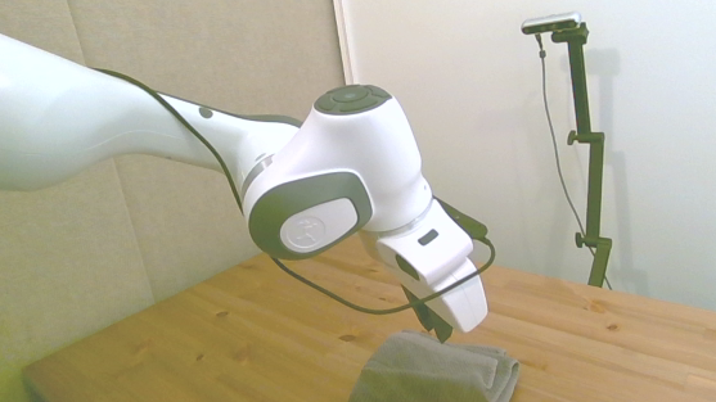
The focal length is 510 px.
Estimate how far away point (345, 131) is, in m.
0.43
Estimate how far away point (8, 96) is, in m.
0.32
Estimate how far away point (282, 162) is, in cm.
44.3
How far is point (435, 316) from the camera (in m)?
0.59
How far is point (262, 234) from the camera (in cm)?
43.8
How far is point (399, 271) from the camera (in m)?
0.58
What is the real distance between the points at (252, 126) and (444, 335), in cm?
33.9
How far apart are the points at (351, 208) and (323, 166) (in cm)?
4.5
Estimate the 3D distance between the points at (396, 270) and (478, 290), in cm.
11.7
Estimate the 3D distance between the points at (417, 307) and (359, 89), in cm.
30.0
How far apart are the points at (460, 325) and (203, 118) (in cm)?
32.3
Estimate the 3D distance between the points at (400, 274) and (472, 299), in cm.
10.8
